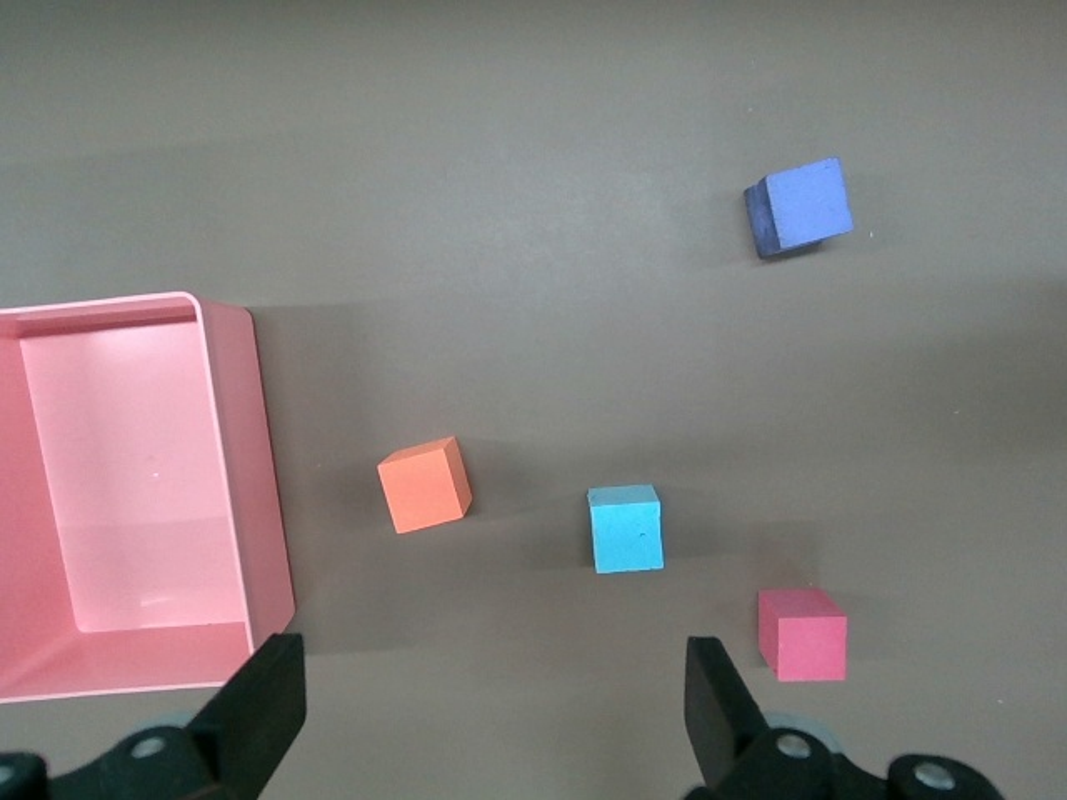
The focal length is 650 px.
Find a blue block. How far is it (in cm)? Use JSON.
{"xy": [797, 207], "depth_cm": 50.5}
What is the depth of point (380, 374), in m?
0.59
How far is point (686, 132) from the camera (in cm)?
55.5
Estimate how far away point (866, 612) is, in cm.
60.7
